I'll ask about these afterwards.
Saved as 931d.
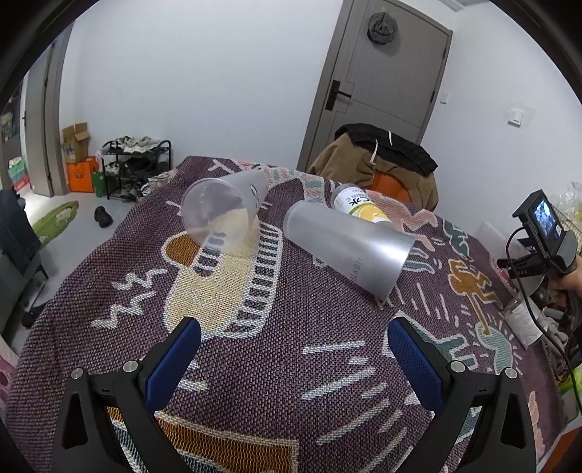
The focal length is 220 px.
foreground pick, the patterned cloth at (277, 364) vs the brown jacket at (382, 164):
the patterned cloth
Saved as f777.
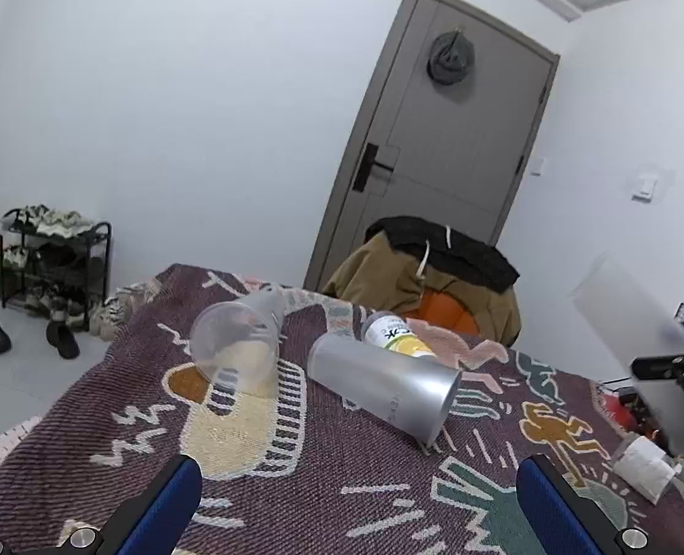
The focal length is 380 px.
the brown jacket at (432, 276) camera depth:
1.167 m
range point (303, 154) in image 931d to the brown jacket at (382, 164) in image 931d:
0.777 m
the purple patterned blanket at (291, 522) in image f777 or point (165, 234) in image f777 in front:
the purple patterned blanket at (291, 522) in image f777
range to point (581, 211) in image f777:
1.304 m
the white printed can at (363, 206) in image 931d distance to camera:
0.310 m
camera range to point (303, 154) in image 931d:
1.539 m
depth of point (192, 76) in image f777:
1.479 m
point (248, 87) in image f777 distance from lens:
1.536 m
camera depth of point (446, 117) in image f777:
1.673 m
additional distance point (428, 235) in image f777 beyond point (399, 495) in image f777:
0.911 m
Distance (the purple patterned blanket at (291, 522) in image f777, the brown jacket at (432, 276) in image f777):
1.016 m
